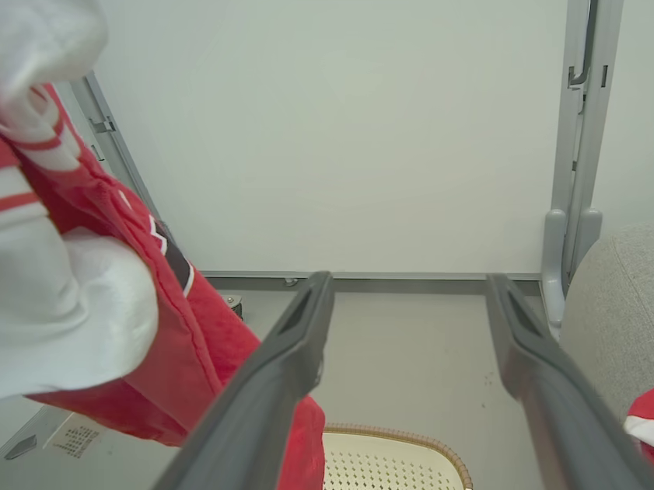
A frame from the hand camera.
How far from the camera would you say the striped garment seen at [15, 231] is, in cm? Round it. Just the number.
12

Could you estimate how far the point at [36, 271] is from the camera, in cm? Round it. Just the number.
12

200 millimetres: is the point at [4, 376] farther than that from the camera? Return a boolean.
false

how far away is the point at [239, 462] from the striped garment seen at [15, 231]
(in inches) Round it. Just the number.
4

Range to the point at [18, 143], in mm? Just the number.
133

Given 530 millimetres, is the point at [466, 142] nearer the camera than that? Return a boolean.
false

